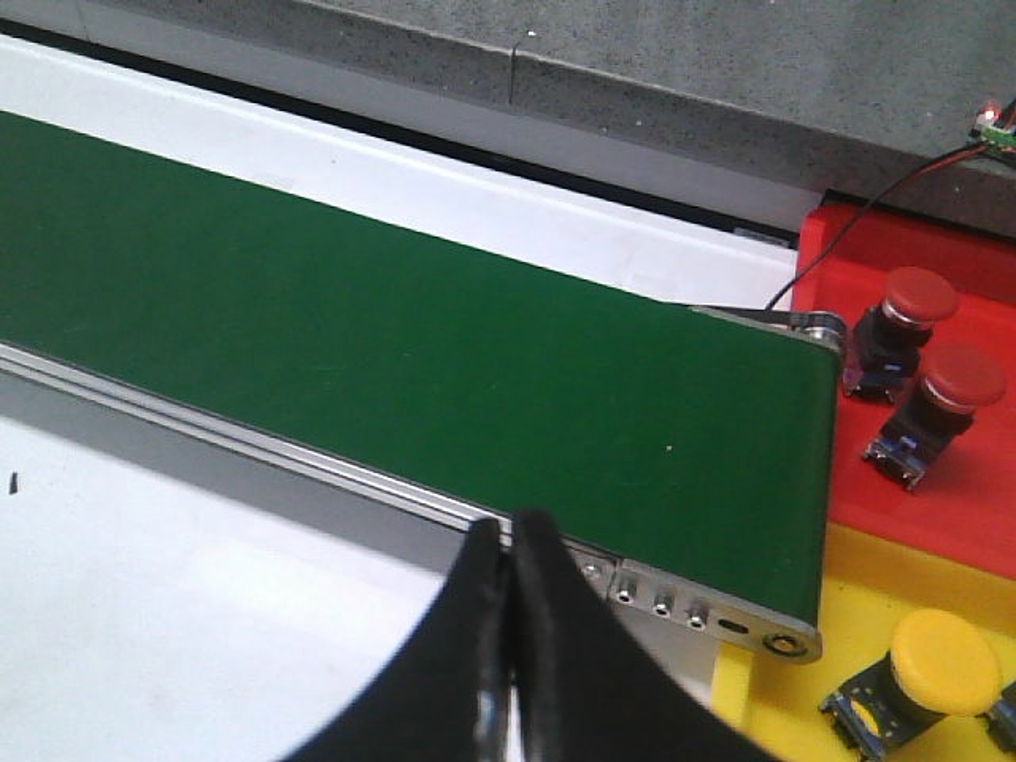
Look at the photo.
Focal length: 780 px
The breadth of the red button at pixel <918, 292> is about 3.5cm.
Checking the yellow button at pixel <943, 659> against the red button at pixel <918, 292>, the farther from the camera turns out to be the red button.
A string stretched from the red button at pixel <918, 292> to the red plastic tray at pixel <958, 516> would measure 11.9cm.
